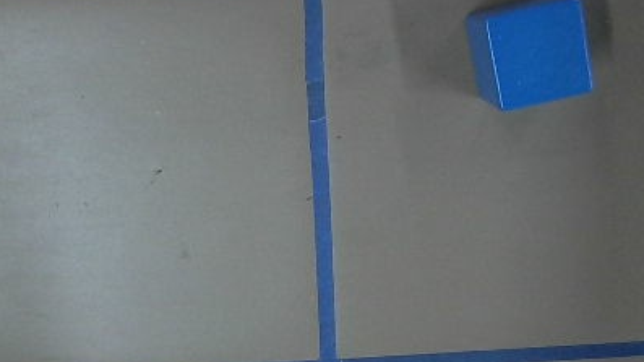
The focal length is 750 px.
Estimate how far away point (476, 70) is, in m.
0.427
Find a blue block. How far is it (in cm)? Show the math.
Pixel: (529, 51)
Opposite edges: (521, 5), (540, 102)
Size in pixels = √((540 - 521)² + (102 - 5)²) = 99 px
Actual size ≈ 5.0 cm
Depth = focal length × actual size / size in pixels = 750 × 5.0 / 99 = 37.9 cm
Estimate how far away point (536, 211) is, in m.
0.452
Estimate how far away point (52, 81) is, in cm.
42.4
